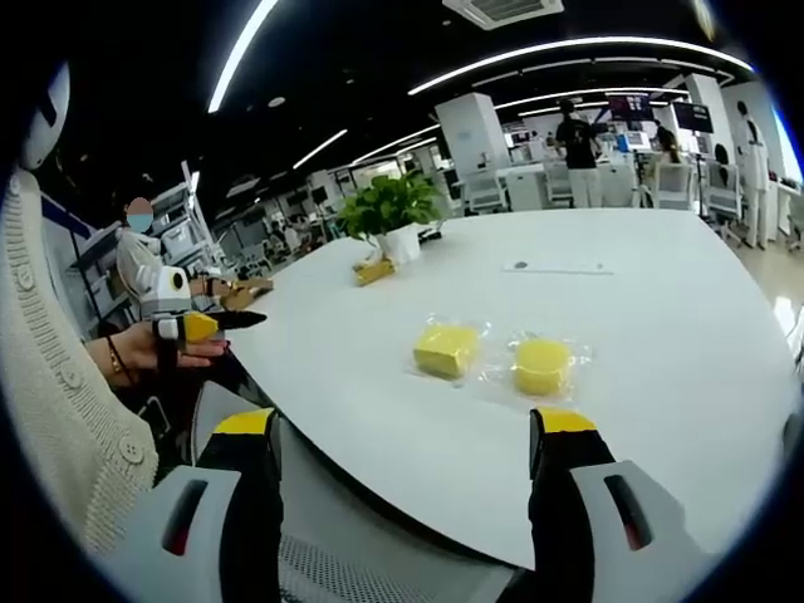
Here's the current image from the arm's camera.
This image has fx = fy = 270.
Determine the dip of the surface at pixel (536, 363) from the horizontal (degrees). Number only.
4
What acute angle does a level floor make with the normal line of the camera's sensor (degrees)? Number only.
25
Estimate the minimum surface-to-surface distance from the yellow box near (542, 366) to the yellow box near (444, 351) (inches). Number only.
3
